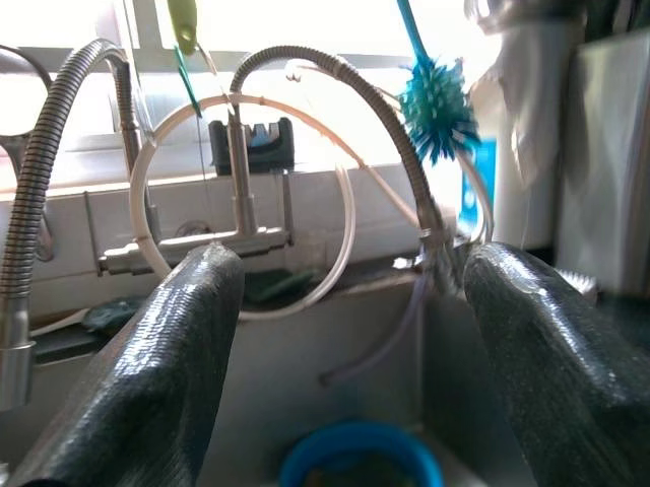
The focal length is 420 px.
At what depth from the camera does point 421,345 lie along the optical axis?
0.50m

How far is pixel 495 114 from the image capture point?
42.5 cm

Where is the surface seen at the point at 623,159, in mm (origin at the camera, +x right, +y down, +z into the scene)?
(255, -71, 348)

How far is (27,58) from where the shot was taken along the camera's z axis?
357 mm

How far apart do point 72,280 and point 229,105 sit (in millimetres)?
229

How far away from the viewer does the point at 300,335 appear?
44.6cm

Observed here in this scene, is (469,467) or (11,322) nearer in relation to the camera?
(11,322)

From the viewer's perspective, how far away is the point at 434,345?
1.581 feet

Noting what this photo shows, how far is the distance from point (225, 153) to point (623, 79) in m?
0.37

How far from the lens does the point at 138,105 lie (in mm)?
349

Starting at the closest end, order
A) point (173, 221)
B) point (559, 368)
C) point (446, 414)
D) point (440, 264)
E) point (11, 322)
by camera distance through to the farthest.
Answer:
point (559, 368), point (11, 322), point (440, 264), point (173, 221), point (446, 414)

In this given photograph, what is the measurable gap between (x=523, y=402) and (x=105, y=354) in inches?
2.80

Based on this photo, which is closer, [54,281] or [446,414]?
[54,281]

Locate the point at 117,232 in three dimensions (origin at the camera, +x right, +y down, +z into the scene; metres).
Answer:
(-0.199, -0.008, 0.377)

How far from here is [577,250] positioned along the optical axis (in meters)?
0.40

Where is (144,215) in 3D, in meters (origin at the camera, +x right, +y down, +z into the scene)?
(-0.167, -0.024, 0.365)

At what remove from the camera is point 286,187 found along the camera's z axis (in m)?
0.44

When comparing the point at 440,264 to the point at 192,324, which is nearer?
the point at 192,324

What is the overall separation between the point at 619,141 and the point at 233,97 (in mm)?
347

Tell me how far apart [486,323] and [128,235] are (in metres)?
0.37

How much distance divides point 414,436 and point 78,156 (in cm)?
51.7

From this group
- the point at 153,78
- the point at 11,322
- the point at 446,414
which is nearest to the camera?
the point at 11,322

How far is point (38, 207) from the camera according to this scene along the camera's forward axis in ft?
0.71
